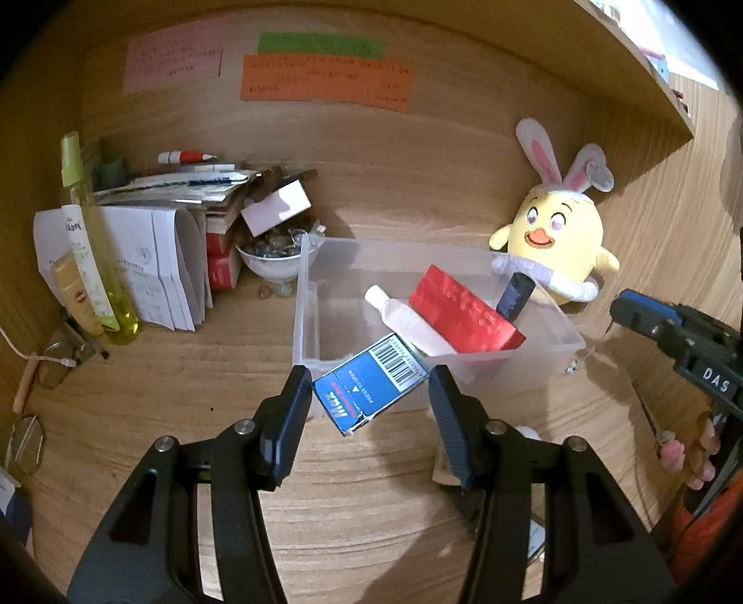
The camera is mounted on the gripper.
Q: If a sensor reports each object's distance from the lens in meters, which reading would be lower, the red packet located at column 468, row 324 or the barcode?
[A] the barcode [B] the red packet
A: [A]
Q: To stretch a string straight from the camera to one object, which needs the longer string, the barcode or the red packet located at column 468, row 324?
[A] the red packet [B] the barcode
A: [A]
